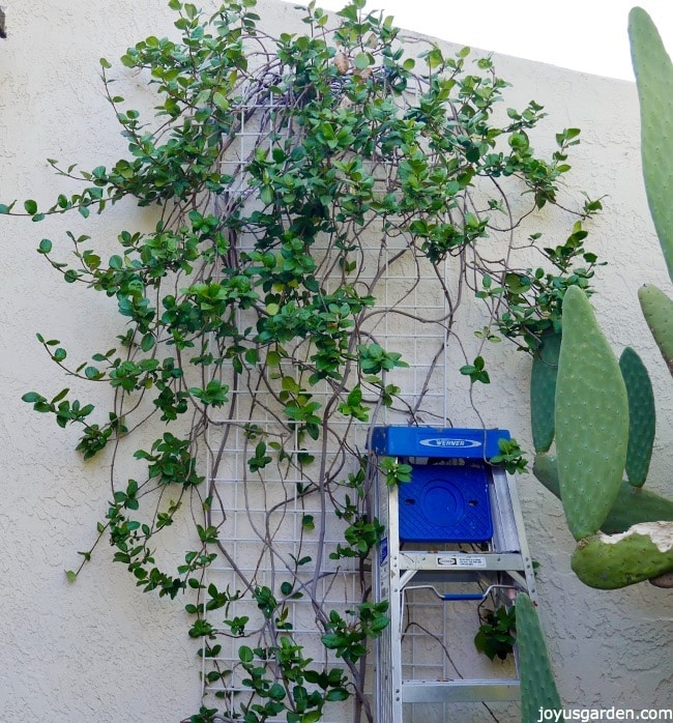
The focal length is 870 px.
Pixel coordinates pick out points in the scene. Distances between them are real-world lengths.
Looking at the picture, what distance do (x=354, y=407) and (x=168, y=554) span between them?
963 millimetres

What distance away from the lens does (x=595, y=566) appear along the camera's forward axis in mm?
2107

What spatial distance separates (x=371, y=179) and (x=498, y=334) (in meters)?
0.83

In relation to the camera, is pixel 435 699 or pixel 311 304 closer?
pixel 435 699

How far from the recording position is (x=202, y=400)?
3037 mm

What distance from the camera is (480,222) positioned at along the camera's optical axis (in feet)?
10.1

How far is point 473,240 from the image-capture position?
315 centimetres

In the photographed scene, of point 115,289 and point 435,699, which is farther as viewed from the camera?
point 115,289

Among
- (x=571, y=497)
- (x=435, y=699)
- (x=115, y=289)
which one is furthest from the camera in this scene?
(x=115, y=289)

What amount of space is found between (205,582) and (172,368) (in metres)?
0.80

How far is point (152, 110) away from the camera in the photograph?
140 inches

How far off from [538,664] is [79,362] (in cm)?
203

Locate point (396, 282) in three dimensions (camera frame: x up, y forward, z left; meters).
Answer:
(0.31, 3.40, -0.23)

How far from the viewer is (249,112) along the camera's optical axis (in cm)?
346

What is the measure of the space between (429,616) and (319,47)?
213 cm

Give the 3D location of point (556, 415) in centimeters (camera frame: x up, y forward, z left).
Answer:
(-14, 227, -58)

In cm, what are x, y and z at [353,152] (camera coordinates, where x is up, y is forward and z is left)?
(82, 339, -7)

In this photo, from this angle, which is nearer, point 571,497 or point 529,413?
point 571,497

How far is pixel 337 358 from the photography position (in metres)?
2.97

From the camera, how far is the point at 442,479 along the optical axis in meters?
2.93

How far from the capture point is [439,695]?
8.54 ft

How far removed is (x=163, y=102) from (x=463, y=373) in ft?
5.56

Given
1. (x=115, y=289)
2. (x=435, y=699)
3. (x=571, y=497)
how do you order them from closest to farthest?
(x=571, y=497) → (x=435, y=699) → (x=115, y=289)
